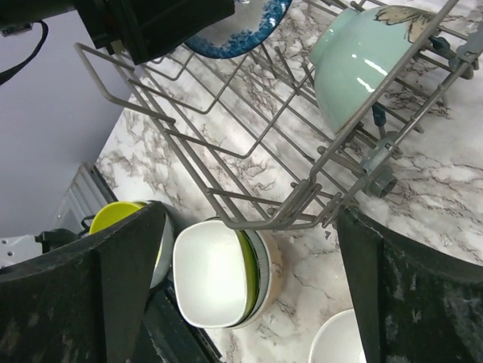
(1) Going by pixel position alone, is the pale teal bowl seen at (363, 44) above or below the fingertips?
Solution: above
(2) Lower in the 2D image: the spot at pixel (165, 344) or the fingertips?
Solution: the spot at pixel (165, 344)
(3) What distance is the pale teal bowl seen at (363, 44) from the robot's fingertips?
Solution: 15.4cm
